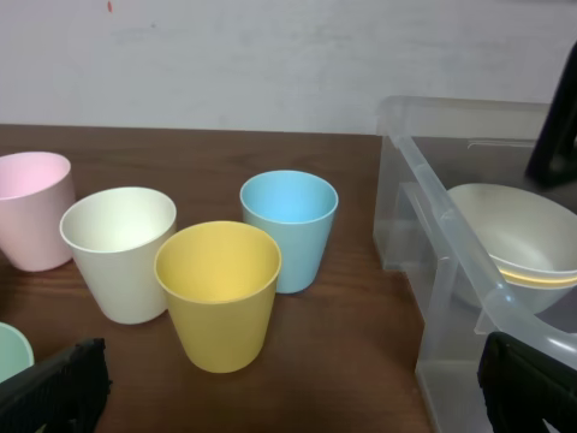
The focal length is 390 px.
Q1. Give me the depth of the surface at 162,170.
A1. It's about 491 mm away.

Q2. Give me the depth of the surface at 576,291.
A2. It's about 349 mm away.

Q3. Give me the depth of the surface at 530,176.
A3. It's about 216 mm away.

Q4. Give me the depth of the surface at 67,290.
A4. It's about 320 mm away.

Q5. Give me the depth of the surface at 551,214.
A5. It's about 335 mm away.

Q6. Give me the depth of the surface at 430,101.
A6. It's about 353 mm away.

